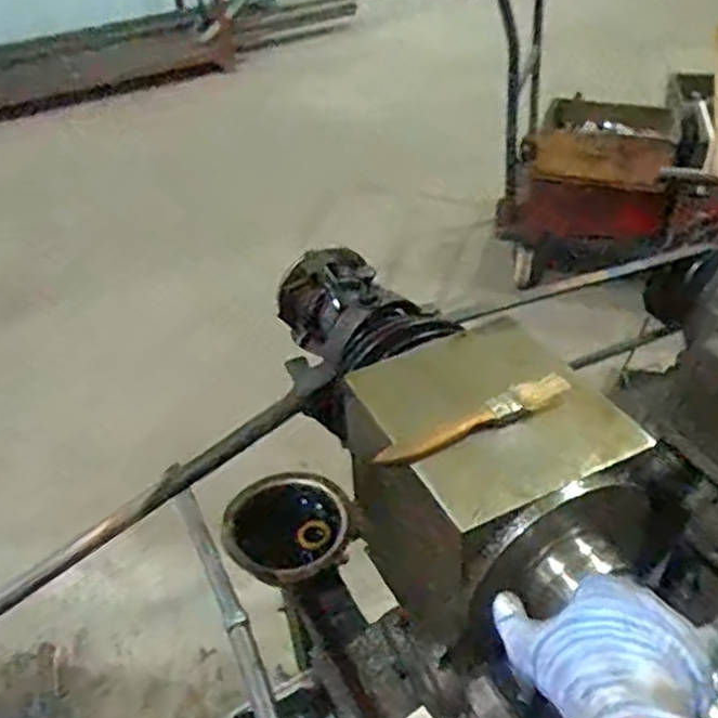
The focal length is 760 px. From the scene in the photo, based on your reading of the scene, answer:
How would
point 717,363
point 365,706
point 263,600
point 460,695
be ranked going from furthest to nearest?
point 263,600 → point 365,706 → point 717,363 → point 460,695

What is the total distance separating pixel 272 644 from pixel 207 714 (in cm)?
17.2

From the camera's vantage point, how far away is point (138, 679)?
1511 millimetres

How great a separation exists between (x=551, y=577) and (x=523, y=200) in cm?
199.3

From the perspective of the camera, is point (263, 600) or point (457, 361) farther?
point (263, 600)

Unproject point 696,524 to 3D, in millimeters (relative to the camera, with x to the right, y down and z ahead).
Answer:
(316, 155, 716)

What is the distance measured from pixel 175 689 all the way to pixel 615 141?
6.231 ft

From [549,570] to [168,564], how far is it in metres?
1.564

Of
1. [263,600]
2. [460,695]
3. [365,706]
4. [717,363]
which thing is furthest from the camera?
[263,600]

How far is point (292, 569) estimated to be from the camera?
763 millimetres

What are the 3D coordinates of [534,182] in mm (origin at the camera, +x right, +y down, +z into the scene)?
(531, -535, 2314)

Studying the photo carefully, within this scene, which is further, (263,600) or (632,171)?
(632,171)

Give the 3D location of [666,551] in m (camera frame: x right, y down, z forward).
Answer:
(0.294, 0.184, 0.732)

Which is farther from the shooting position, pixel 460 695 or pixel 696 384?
pixel 696 384

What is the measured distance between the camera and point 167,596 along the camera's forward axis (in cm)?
192.0

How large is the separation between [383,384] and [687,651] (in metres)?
0.290

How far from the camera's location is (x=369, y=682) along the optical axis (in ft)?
2.426

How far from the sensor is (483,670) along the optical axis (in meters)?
0.571

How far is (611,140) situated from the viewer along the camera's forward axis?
7.531ft

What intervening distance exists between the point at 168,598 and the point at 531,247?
148.8cm

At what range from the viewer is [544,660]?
400 mm

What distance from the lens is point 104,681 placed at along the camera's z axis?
4.967 feet

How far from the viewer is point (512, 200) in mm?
2330
